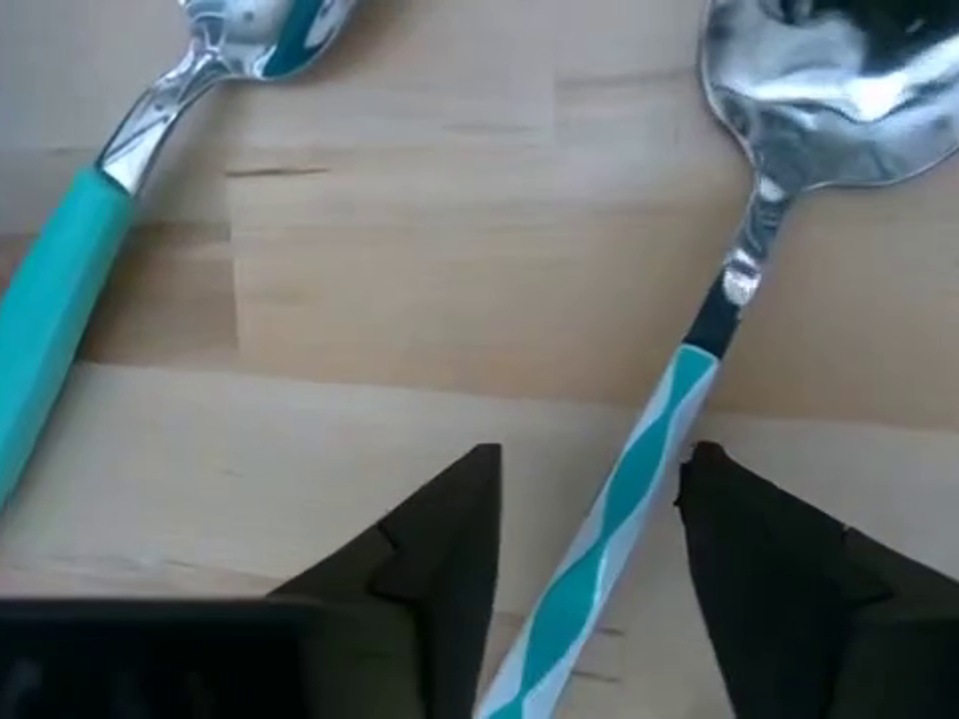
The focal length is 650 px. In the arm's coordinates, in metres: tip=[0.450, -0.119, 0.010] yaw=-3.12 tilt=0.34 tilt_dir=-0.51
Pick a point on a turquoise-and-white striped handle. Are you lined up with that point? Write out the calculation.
Turquoise-and-white striped handle: pixel (542, 658)
Spot straight below the gripper: (594, 459)
Error right in the picture: about -0.005 m
Error up in the picture: about -0.027 m
Picture right, in the arm's axes = (cos(yaw), sin(yaw)) = (cos(-3.12), sin(-3.12)) = (-1.000, -0.022)
Picture up, in the arm's axes = (-sin(yaw), cos(yaw)) = (0.022, -1.000)
Move = error right * picture right + error up * picture up = -0.005 * (-1.000, -0.022) + (-0.027) * (0.022, -1.000) = (0.004, 0.027) m
Target = tip + move = (0.450, -0.119) + (0.004, 0.027) = (0.454, -0.092) m
Distance to move = sqrt(0.004^2 + 0.027^2) = 0.027 m
Lined up (within 0.02 m)? 0.027 >= 0.02, so no
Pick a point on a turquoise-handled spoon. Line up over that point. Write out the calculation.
Turquoise-handled spoon: pixel (256, 38)
Spot straight below the gripper: (594, 459)
Error right in the picture: about -0.055 m
Error up in the picture: about 0.072 m
Picture right, in the arm's axes = (cos(yaw), sin(yaw)) = (cos(-3.12), sin(-3.12)) = (-1.000, -0.022)
Picture up, in the arm's axes = (-sin(yaw), cos(yaw)) = (0.022, -1.000)
Move = error right * picture right + error up * picture up = -0.055 * (-1.000, -0.022) + 0.072 * (0.022, -1.000) = (0.057, -0.071) m
Target = tip + move = (0.450, -0.119) + (0.057, -0.071) = (0.507, -0.190) m
Distance to move = sqrt(0.057^2 + (-0.071)^2) = 0.091 m
Already lined up (within 0.02 m)? 0.091 >= 0.02, so no
